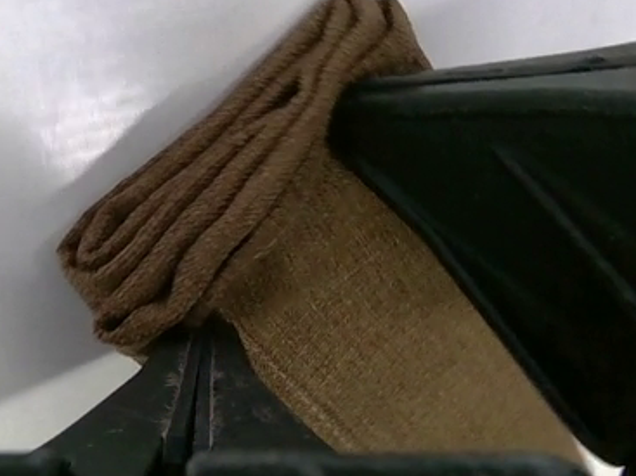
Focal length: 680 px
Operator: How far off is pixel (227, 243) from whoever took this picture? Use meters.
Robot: 0.129 meters.
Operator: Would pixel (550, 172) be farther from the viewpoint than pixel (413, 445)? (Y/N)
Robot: N.
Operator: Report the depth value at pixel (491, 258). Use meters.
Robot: 0.132 meters.
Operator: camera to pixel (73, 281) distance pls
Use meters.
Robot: 0.126 meters.
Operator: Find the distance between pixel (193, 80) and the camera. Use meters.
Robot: 0.132 meters.
